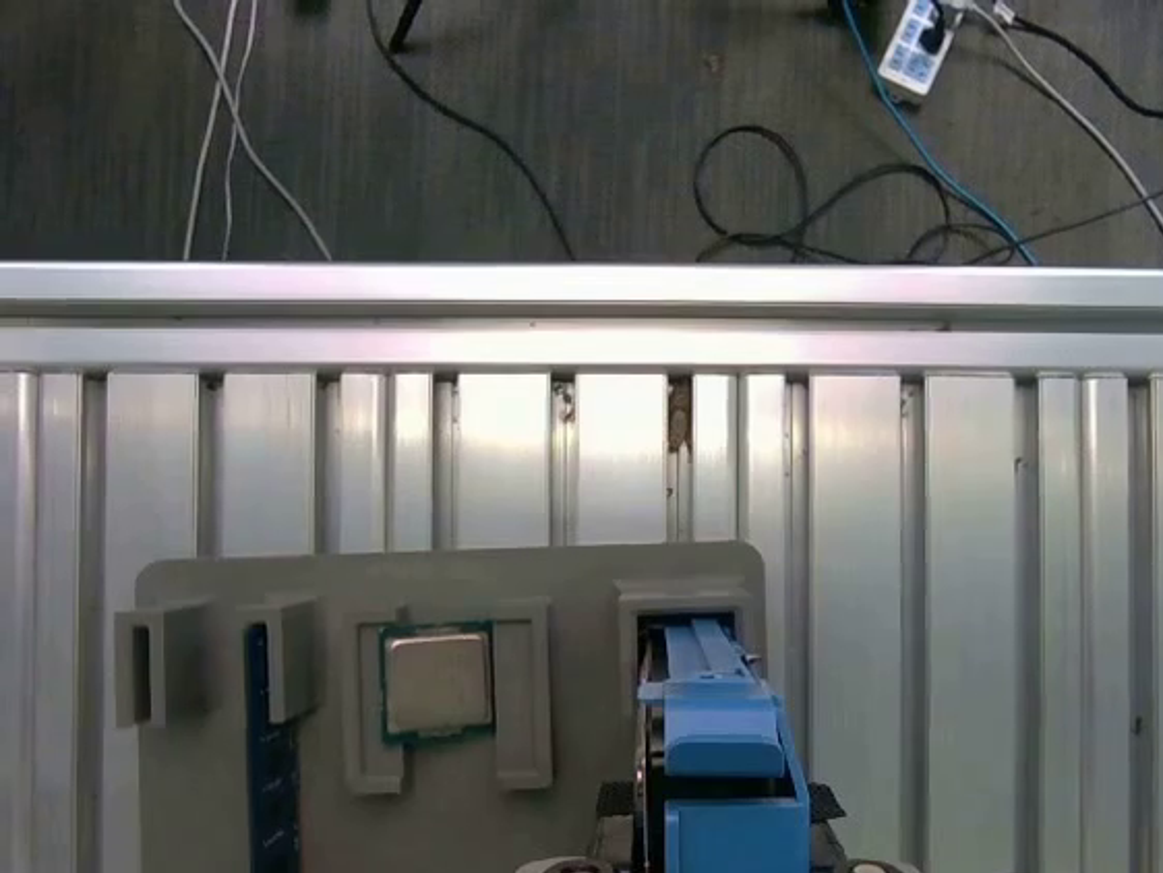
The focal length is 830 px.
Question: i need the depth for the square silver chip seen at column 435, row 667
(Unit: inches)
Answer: roughly 10.2 inches

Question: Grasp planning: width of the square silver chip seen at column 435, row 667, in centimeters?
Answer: roughly 3.3 centimeters

